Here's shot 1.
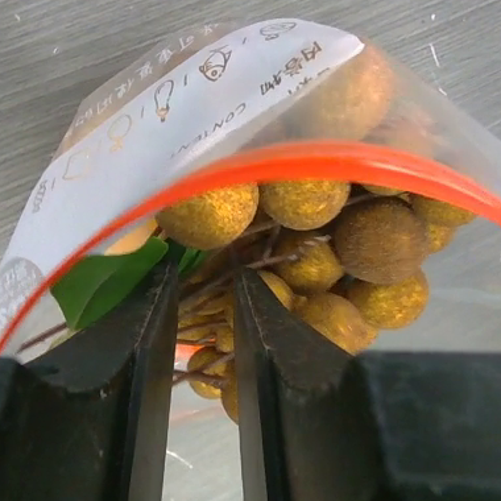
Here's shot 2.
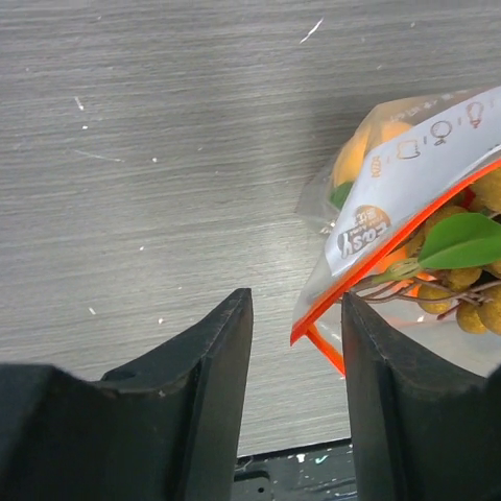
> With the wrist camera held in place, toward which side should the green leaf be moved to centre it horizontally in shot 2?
Left
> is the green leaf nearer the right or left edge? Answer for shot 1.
Left
